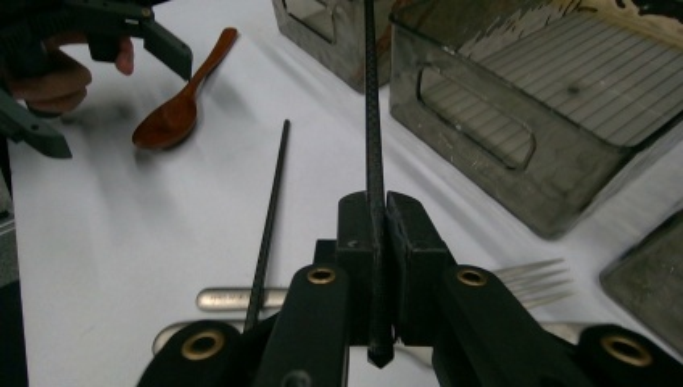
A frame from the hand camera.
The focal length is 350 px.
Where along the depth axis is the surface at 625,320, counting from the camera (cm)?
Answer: 17.0 cm.
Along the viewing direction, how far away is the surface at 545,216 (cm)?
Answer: 18.7 cm.
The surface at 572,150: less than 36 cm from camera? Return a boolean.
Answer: True
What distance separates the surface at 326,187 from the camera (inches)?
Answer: 9.3 in.
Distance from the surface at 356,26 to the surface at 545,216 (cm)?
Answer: 17.2 cm.
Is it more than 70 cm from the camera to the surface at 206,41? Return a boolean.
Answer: False
